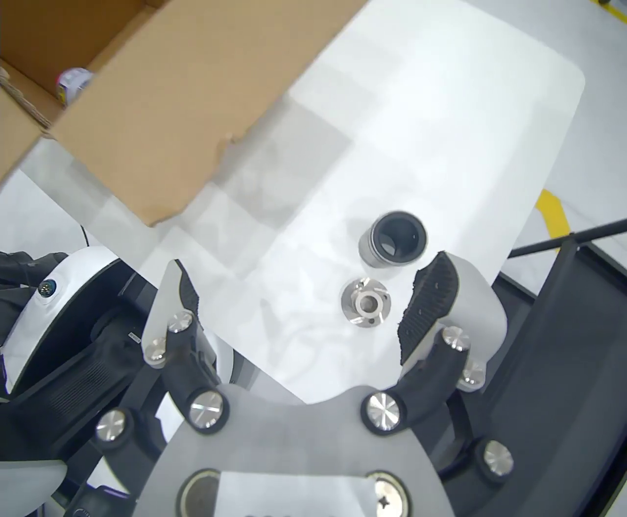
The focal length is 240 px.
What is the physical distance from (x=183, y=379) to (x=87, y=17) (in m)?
0.535

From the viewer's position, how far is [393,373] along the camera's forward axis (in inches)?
10.43

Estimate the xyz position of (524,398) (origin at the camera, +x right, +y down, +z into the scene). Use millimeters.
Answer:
(435, 290, 419)

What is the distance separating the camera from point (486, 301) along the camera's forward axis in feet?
0.247

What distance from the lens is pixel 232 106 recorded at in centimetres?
14.4

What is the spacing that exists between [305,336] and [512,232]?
285 mm

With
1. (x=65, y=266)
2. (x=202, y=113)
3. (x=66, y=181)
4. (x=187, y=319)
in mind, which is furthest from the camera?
(x=65, y=266)

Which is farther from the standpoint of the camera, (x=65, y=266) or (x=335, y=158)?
(x=65, y=266)

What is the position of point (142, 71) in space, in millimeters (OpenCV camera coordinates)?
(-108, -121, 147)

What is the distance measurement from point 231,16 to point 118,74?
87 mm

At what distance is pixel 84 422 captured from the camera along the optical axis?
1.601 ft

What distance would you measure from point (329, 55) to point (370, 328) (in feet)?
1.240

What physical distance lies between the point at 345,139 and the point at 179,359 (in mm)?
307

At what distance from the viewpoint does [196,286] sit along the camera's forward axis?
0.295m

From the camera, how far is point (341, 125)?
0.306m

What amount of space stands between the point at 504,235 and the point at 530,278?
0.868 m

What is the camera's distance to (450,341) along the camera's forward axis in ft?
0.230

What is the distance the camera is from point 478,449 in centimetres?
5.8

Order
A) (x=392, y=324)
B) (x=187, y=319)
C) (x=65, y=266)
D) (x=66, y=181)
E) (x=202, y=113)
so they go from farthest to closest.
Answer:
(x=65, y=266), (x=66, y=181), (x=392, y=324), (x=202, y=113), (x=187, y=319)

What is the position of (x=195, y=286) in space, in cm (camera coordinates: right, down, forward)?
(-13.9, 4.5, 29.5)

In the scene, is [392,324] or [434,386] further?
[392,324]

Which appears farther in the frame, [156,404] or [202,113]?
[202,113]

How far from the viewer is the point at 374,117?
304mm
